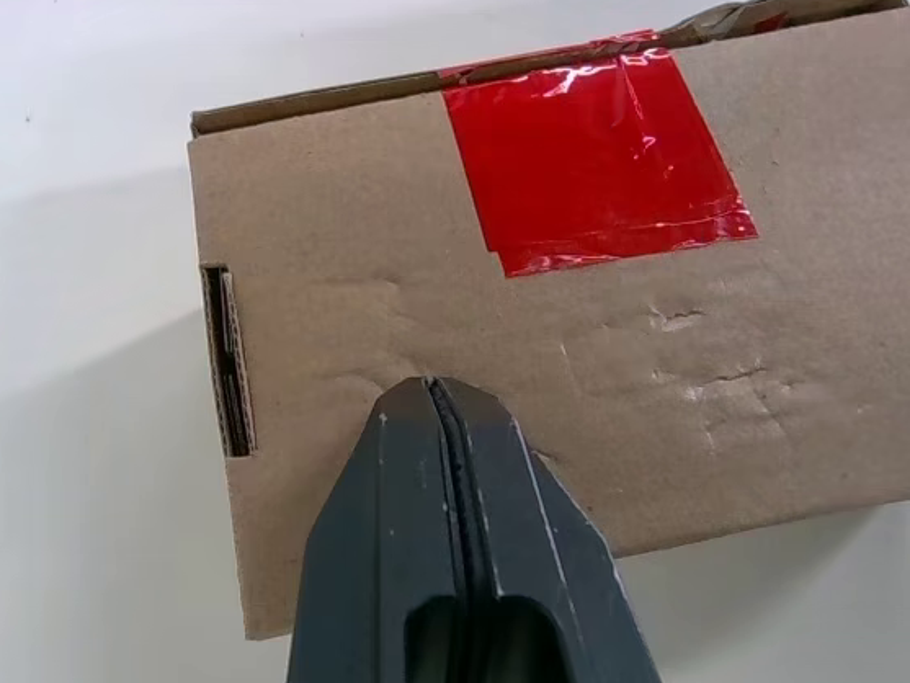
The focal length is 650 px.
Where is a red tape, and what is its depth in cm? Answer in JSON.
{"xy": [592, 154], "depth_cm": 11.4}
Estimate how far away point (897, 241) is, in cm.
10.7
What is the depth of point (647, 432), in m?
0.098
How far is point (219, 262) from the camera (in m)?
0.111
